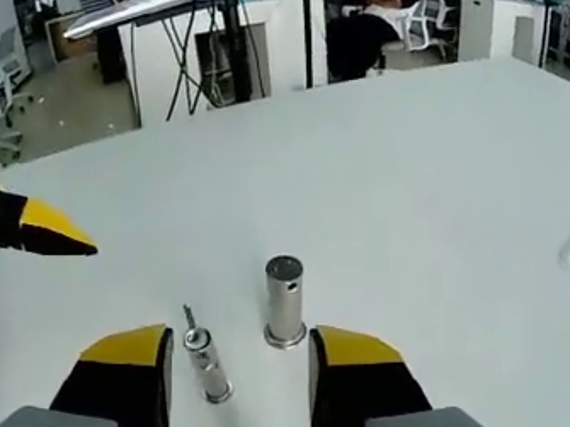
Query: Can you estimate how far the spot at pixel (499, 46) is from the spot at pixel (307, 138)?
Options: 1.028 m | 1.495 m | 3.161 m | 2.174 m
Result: 3.161 m
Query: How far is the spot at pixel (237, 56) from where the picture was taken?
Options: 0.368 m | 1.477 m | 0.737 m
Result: 0.737 m
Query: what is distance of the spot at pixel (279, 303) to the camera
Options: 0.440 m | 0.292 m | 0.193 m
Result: 0.193 m
